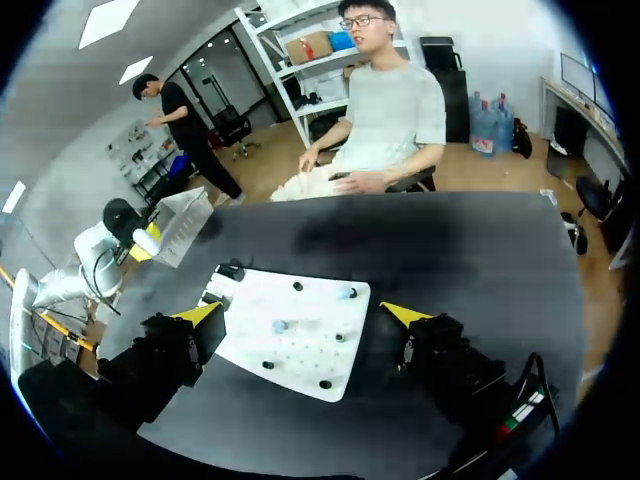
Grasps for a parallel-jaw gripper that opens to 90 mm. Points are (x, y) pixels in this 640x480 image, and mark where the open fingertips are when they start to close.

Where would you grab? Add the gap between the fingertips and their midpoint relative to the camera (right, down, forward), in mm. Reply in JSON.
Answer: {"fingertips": [[228, 285], [238, 265]], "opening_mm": 41, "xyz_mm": [-134, 76, 360]}

